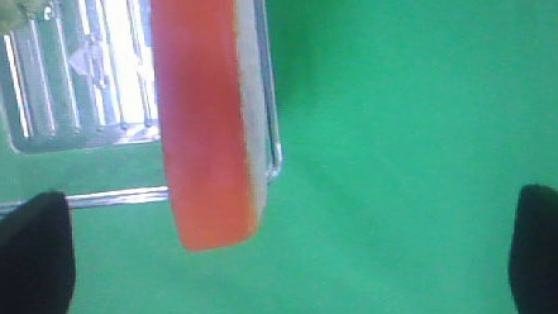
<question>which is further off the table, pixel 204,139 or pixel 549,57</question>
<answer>pixel 204,139</answer>
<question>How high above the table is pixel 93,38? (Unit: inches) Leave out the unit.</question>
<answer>0.0</answer>
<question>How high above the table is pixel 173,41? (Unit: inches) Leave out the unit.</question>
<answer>5.5</answer>
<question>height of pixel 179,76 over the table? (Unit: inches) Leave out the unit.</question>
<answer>5.6</answer>
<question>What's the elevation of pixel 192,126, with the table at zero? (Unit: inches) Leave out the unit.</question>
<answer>5.6</answer>
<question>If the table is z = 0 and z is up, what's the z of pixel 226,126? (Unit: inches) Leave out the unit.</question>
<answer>5.5</answer>
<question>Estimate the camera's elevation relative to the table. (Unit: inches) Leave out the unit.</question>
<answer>10.9</answer>
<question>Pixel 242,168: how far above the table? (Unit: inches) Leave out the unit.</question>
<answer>5.5</answer>
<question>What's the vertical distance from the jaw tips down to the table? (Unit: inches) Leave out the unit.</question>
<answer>6.6</answer>
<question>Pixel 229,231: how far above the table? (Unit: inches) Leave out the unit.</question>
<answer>5.2</answer>
